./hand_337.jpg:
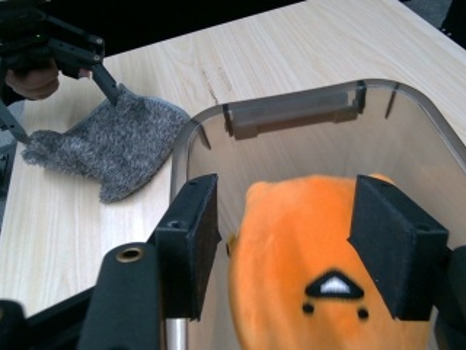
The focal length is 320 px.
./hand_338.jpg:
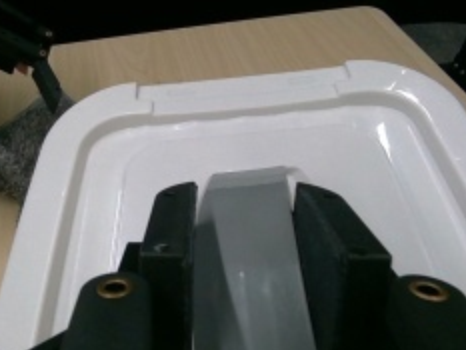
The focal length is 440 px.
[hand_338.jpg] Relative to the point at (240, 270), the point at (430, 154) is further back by 8.9cm.
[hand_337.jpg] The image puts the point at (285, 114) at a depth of 21.7cm.
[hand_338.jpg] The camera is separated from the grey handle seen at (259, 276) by 8.3cm.
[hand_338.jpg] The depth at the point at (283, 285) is 8.2cm.
